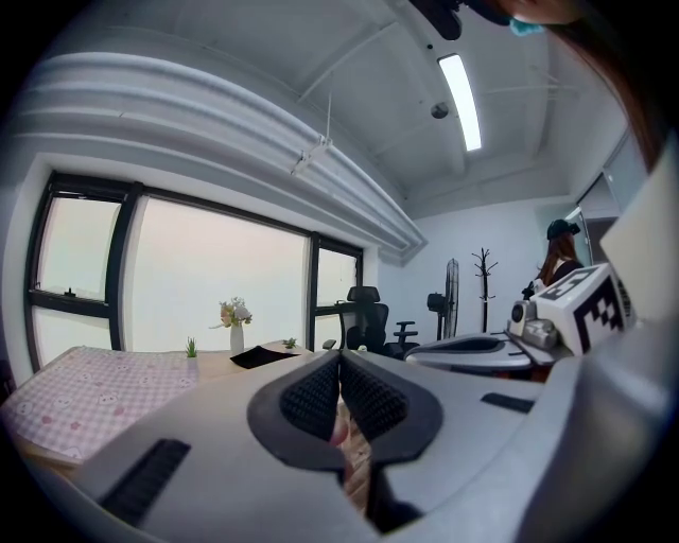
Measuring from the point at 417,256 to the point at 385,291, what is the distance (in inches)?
39.96

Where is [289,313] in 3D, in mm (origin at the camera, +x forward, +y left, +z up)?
(1593, 528, -434)

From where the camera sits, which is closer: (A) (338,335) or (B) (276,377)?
(B) (276,377)

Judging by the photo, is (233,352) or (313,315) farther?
(313,315)

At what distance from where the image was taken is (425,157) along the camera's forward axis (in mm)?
2190

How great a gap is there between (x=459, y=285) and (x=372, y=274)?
1499mm

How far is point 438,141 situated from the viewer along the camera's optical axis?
5.951 feet

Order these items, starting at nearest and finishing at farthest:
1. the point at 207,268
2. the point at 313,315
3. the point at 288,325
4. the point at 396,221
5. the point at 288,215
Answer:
the point at 207,268, the point at 288,215, the point at 288,325, the point at 313,315, the point at 396,221

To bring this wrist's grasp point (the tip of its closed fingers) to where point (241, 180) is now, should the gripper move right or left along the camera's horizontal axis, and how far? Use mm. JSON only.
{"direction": "left", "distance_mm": 732}

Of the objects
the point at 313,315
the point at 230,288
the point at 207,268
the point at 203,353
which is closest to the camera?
the point at 203,353

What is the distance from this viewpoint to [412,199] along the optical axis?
2.991 meters

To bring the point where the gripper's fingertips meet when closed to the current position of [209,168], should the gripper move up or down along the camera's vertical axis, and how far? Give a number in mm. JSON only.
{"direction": "up", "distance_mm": 765}

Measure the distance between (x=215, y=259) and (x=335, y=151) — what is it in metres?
1.235

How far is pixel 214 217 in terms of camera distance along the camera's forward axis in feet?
3.664

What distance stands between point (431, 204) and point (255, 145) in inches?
120.35

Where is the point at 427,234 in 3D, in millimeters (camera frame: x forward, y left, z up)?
(2740, -1627, 691)

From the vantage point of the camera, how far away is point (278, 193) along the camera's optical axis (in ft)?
3.948

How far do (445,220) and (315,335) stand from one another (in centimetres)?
286.9

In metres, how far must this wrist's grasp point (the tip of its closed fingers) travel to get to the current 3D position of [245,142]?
1.229

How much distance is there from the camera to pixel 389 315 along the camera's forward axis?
2534 millimetres

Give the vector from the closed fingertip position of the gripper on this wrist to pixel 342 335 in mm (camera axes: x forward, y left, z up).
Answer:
(1496, -15, -617)

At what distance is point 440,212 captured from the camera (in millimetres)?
2599

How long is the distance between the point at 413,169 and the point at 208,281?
345.5 centimetres

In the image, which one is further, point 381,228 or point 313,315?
point 381,228

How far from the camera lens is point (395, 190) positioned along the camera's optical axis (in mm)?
2867

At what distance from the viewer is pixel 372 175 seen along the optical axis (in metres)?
2.265

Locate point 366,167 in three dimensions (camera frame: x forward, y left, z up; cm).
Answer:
(214.6, -40.1, 158.3)
